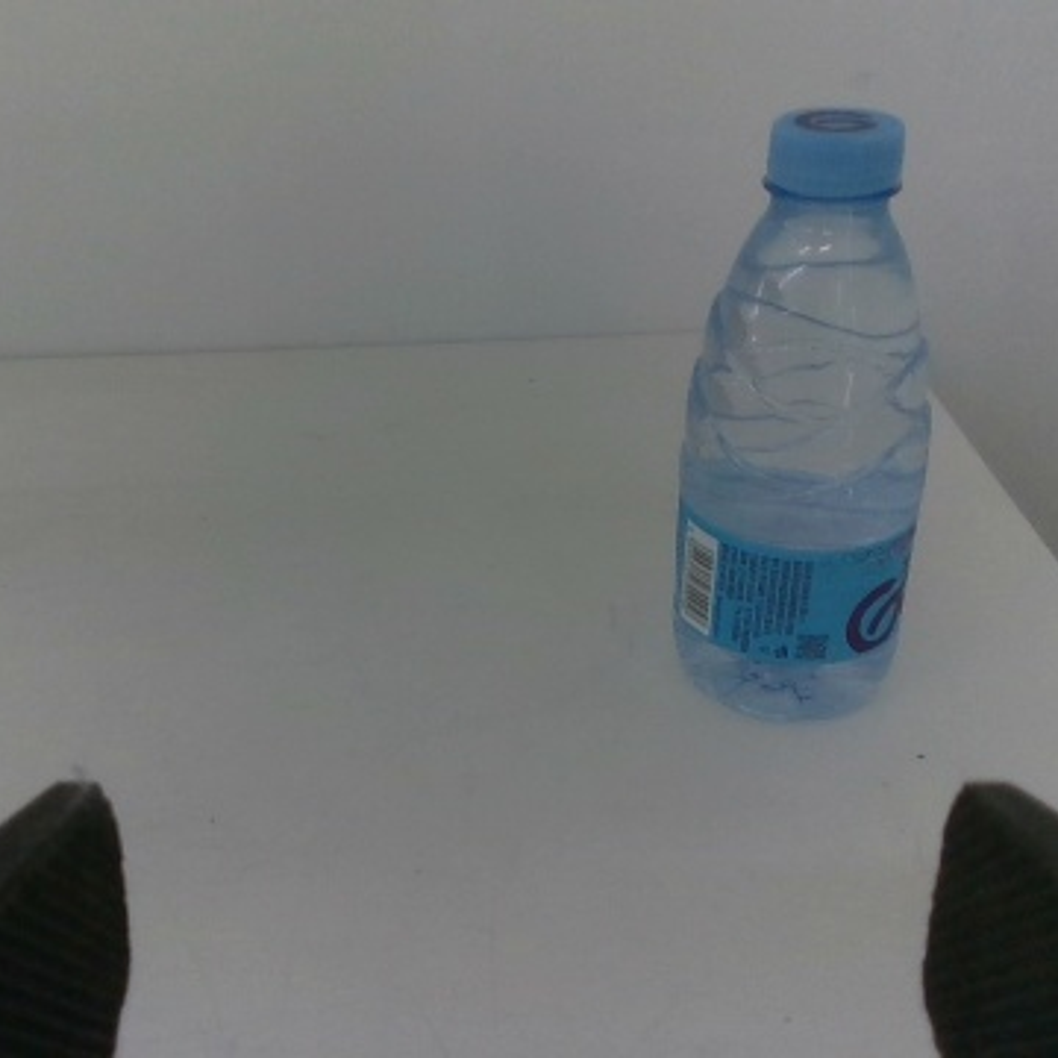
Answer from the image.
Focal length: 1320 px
The width of the bottle at (806, 392) is 63 mm.
The blue cap at (833, 160) is approximately 29 mm in width.
Tip to tip, the bottle at (806, 392) measures about 170 mm.
